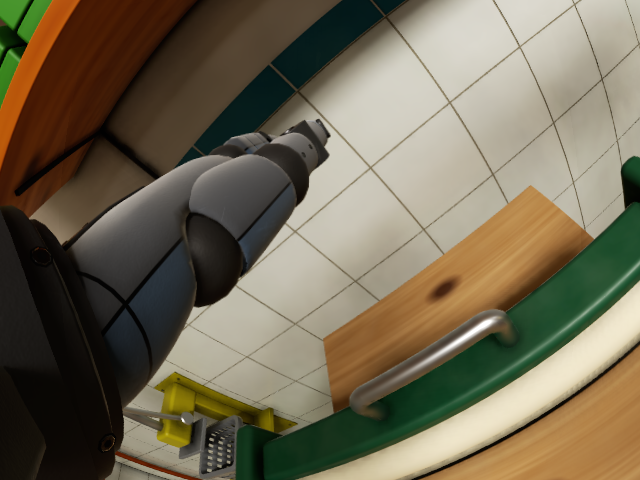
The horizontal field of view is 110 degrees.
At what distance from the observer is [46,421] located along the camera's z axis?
0.026 m

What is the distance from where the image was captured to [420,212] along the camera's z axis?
1.711ft

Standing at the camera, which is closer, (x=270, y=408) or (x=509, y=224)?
(x=509, y=224)

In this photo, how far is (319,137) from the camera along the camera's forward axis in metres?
0.131

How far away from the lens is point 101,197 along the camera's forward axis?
444 mm

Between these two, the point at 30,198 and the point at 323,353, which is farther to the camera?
the point at 323,353

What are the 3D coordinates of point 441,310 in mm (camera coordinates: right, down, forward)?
(171, 99, 440)

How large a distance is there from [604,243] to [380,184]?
0.335 metres

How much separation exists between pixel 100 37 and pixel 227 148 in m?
0.205

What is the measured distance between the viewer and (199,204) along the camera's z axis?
0.073m

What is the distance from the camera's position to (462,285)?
1.438 ft

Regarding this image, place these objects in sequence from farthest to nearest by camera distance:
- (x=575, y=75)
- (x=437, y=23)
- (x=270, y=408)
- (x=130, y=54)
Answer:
(x=270, y=408), (x=575, y=75), (x=437, y=23), (x=130, y=54)

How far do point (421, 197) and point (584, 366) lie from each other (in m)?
0.357

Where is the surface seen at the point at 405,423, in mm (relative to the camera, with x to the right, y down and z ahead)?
(67, 144, 228)

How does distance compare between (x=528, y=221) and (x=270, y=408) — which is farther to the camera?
(x=270, y=408)

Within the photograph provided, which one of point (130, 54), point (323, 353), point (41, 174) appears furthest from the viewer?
point (323, 353)

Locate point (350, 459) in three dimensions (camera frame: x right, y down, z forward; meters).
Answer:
(0.027, 0.194, 0.249)

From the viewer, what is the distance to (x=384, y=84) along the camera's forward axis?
0.402 meters

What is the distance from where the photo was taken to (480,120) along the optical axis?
1.440 ft

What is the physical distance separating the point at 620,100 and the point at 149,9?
0.770 metres

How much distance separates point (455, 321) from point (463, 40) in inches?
15.17

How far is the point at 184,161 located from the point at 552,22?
0.601 metres

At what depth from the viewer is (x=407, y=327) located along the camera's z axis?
465 millimetres
